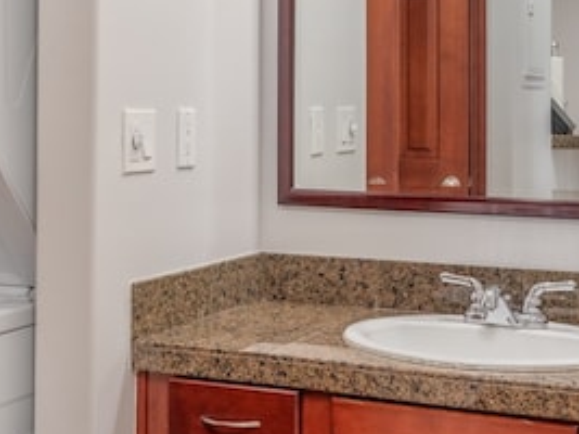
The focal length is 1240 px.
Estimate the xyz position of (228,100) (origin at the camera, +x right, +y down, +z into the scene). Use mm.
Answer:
(-127, -242, 2589)

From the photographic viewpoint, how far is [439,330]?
7.97ft

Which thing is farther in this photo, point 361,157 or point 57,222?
point 361,157

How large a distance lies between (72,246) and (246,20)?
2.46 ft

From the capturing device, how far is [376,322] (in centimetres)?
241

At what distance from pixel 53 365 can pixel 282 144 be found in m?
0.77

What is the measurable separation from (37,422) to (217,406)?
33 centimetres

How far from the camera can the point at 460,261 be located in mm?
2570

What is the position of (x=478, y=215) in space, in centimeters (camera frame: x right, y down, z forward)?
(38, 0, 255)

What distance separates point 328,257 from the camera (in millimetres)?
2684

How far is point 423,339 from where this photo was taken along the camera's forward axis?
95.8 inches

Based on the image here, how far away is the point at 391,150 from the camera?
8.58 ft

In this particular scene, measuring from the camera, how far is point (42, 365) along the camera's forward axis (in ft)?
7.26

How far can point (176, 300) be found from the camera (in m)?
2.38

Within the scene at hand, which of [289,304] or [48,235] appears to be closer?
[48,235]

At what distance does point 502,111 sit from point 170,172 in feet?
2.24

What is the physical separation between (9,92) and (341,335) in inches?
29.6

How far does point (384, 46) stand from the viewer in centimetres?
262

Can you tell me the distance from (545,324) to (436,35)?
626 mm

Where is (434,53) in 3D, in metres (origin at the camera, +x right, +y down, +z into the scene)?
(0.30, -0.34, 2.57)

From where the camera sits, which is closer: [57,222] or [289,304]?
[57,222]
